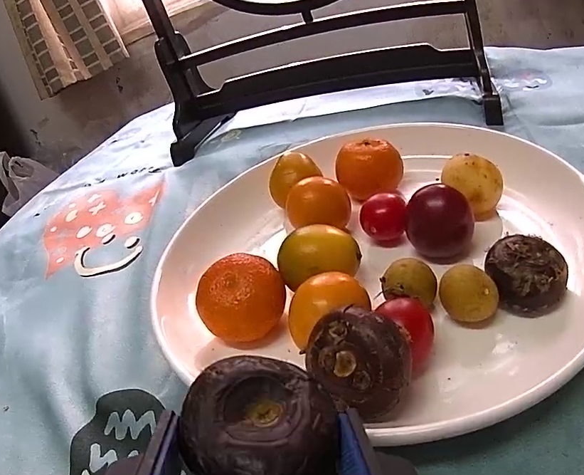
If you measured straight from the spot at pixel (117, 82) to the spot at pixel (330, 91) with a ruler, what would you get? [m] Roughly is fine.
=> Looks like 1.03 m.
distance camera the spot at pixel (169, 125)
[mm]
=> 644 mm from the camera.
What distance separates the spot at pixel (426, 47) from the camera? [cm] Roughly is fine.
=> Looks like 42 cm.
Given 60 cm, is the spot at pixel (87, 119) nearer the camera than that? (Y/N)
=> N.
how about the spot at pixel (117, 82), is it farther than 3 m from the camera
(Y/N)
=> N.
